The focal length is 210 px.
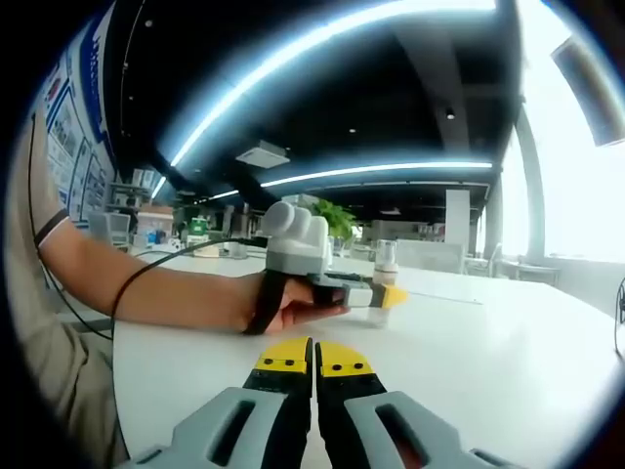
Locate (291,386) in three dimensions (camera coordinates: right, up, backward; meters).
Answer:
(-0.011, -0.055, -0.064)

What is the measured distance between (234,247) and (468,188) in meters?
5.508

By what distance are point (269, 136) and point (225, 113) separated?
3.112ft

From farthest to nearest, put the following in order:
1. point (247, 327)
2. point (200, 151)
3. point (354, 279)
point (200, 151) → point (354, 279) → point (247, 327)

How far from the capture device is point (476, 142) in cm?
238.2

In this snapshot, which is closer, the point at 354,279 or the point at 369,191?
the point at 354,279

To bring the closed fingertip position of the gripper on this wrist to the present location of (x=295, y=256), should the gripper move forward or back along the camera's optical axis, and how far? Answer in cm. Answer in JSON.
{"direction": "forward", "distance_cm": 8.8}

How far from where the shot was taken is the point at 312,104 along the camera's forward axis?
2445 mm

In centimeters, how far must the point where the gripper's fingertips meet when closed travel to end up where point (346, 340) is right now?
11.2

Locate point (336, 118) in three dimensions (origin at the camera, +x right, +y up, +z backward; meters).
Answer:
(0.239, 1.843, -2.731)

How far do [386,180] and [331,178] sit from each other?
52.82 inches

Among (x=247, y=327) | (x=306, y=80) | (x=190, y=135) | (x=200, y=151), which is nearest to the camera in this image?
(x=247, y=327)

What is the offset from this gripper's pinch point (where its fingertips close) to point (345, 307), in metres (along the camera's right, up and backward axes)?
(0.017, -0.021, -0.102)

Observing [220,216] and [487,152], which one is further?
[220,216]

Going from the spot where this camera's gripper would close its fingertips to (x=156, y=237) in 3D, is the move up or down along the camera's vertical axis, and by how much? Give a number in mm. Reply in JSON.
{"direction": "up", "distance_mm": 70}

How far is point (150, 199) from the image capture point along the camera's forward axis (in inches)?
161.79

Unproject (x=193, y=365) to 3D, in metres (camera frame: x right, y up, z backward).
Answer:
(-0.105, -0.104, -0.125)

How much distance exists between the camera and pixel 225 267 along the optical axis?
57.9 cm

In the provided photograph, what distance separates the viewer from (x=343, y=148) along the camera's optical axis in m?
3.547

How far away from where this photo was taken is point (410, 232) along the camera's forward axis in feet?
16.683

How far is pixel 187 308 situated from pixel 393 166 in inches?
166.85

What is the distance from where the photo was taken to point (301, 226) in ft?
0.703

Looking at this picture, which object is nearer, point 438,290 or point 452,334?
point 452,334

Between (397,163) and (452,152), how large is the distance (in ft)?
3.787

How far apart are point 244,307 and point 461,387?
0.744 ft

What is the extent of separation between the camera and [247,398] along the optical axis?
52 millimetres

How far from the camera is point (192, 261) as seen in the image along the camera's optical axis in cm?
59.1
